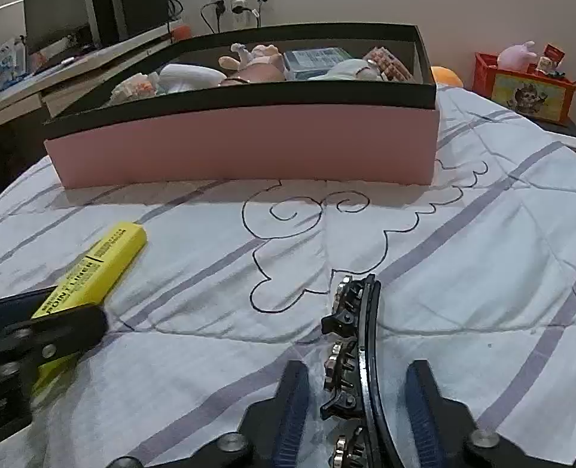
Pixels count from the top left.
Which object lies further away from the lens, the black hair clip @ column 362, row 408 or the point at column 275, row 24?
point at column 275, row 24
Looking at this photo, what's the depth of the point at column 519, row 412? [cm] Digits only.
9.0
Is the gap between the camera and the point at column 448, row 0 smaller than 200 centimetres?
yes
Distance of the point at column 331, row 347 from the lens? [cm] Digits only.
12.5
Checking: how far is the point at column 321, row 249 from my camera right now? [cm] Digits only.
16.4
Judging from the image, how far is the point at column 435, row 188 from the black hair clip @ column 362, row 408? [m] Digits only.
0.134
